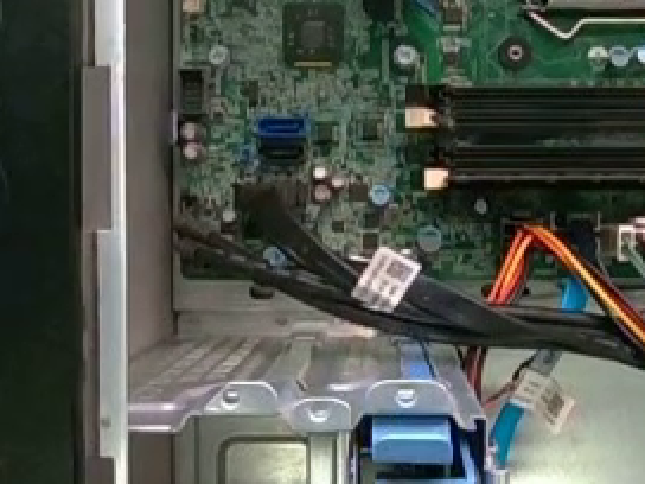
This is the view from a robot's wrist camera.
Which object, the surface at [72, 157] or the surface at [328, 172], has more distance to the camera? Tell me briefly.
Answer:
I'd go with the surface at [328, 172].
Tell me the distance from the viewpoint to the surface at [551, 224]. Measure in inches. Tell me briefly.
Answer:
About 12.7 inches.
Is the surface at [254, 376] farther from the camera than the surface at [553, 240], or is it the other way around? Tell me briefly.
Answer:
the surface at [553, 240]
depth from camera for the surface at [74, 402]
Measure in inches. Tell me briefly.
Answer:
Estimated at 7.1 inches.
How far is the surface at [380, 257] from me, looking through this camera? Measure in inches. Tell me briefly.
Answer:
Roughly 10.3 inches from the viewpoint.
